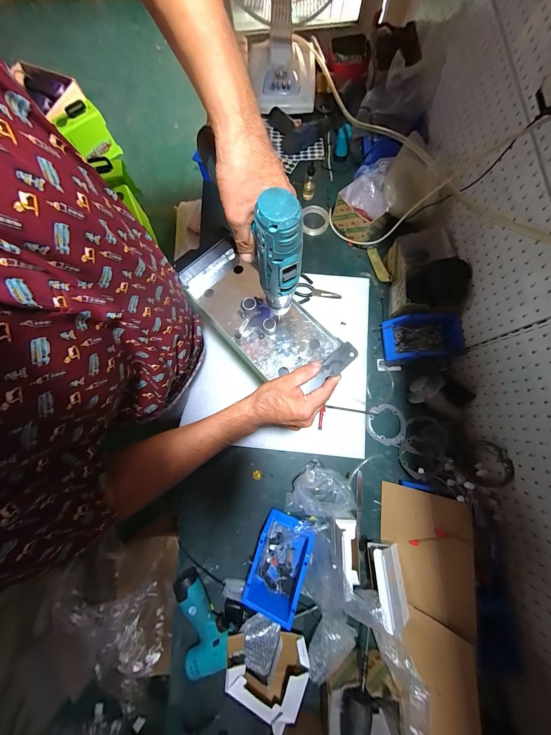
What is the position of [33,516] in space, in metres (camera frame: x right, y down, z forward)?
(-0.218, 0.134, 0.213)

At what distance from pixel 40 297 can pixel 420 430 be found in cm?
73.9

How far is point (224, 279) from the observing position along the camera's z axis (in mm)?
476

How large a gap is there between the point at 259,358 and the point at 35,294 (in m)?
0.301

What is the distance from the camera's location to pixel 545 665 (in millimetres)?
433

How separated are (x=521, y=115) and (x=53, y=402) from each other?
0.907 m

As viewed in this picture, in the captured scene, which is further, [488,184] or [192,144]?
[192,144]

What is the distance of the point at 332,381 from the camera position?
0.362 m

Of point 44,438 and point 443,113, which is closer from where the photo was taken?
point 44,438

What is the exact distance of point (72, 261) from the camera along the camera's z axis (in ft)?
0.619

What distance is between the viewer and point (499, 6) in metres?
0.511

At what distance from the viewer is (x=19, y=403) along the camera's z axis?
160mm

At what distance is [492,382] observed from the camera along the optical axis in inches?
21.26

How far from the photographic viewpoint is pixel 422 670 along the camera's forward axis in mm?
458

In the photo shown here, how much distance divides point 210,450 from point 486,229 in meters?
0.760

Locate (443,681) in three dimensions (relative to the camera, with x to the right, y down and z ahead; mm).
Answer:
(310, 579, 437)

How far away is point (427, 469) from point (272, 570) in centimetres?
44.7

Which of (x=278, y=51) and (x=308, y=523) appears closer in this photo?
(x=308, y=523)

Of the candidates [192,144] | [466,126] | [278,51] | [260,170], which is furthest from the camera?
[192,144]

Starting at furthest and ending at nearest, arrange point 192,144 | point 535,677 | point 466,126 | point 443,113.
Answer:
point 192,144 > point 443,113 > point 466,126 > point 535,677

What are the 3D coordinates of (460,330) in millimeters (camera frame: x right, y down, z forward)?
(489, -99, 625)

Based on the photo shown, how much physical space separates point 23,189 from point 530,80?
84.0 cm

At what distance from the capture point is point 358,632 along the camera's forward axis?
0.542 m
